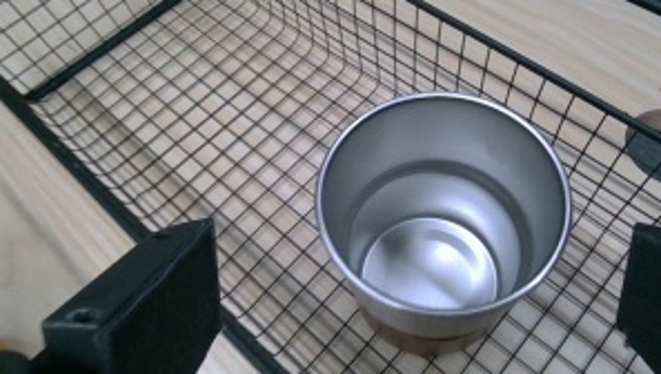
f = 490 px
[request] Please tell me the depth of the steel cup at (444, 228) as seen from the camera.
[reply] Depth: 196 mm.
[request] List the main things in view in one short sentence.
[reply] A metal cup, a black wire basket, black gripper fingers and a light wooden surface are in view.
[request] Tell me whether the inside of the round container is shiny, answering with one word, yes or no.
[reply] Yes
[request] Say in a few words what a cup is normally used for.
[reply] Holding drinks
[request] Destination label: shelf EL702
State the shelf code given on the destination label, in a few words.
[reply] Shelf EL702
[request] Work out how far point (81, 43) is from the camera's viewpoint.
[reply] Around 334 mm.
